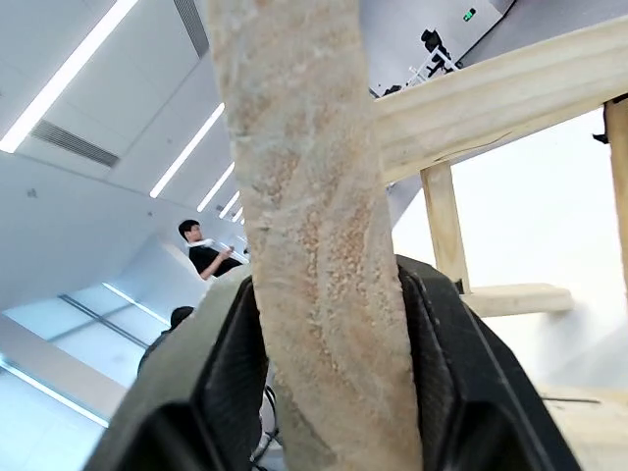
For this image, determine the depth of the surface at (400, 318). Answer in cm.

6.6

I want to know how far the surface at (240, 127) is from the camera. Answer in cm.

6.5

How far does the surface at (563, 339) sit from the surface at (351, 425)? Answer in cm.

27.5

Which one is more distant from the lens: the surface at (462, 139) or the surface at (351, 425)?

surface at (462, 139)

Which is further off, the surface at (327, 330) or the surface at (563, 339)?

surface at (563, 339)

